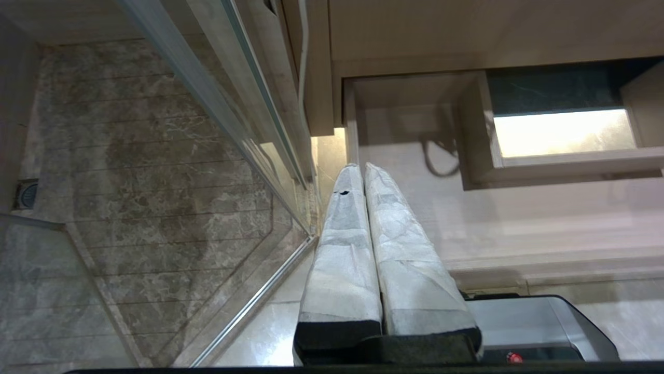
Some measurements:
camera depth of the point at x=481, y=110:
24.7 inches
camera depth of the point at x=16, y=185:
38.1 inches
camera depth of the point at x=124, y=86:
40.2 inches
camera depth of the point at x=561, y=265:
20.9 inches
